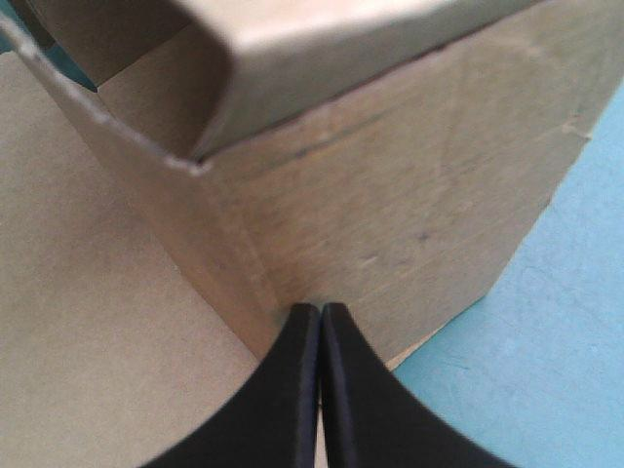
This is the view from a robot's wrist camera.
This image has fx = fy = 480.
Of the point at x=566, y=438 and the point at x=52, y=324, the one farther from the camera is the point at x=52, y=324.
Of the point at x=78, y=409 and the point at x=459, y=454, the one farther from the camera is the point at x=78, y=409.
The distance from the camera to the point at x=487, y=370 is 0.226 m.
The distance from the camera to the point at x=124, y=372 is 0.258 m.
The point at x=78, y=409 lies at a distance from the point at x=539, y=351 of about 0.233 m.
From the lens, the point at x=539, y=351 is about 0.226 m away.
The estimated distance from the point at x=124, y=372 to the point at x=566, y=438 is 0.216 m.
